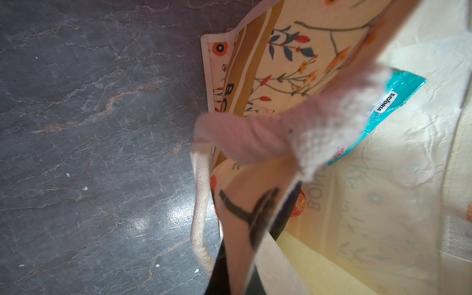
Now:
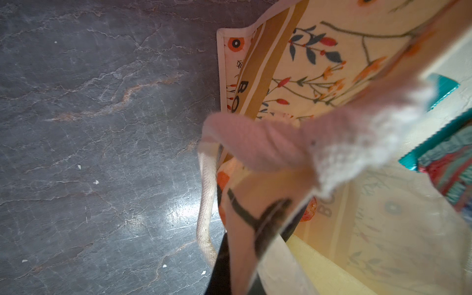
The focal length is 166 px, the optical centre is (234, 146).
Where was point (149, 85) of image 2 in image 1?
[130, 93]
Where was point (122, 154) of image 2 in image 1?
[108, 160]
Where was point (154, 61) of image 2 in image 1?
[134, 69]
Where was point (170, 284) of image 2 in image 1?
[164, 282]
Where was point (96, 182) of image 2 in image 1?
[85, 188]
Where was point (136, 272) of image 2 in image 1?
[130, 273]
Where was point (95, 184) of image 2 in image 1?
[84, 190]
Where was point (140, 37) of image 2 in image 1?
[119, 47]
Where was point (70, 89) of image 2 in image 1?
[54, 101]
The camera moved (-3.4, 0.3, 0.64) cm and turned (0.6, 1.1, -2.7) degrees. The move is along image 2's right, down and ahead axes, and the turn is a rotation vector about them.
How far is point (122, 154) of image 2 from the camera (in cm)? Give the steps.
Same point in image 1: (108, 160)
Lens distortion: small
Without the rotation = (108, 160) rotated by (-0.6, -1.1, 2.7) degrees = (102, 156)
Parallax in x = 102 - 122 = -20 px
Pixels from centre = 102 - 234 = -132 px
Depth = (focal length * move right - pixels from centre * move ahead) / parallax = (166 * (-3.4) - (-132) * 0.64) / (-20) = (-564.4 - (-84.48)) / (-20) = -479.92 / (-20) = 24.0 cm
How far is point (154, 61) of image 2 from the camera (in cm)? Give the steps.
Same point in image 1: (134, 69)
Lens distortion: small, but non-square pixels can throw off triangulation
Depth ≈ 24.3 cm
